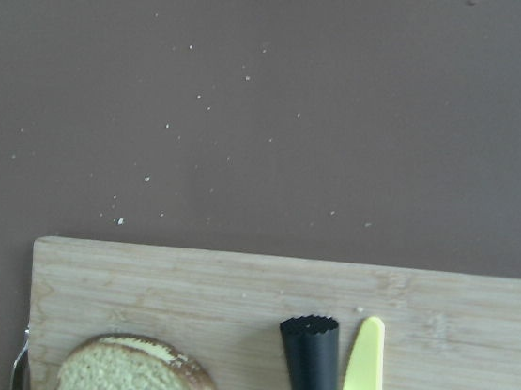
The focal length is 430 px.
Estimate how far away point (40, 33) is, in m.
0.343
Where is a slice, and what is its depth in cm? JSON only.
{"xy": [112, 361], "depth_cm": 26.8}
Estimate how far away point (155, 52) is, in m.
0.314
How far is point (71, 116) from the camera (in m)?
0.330
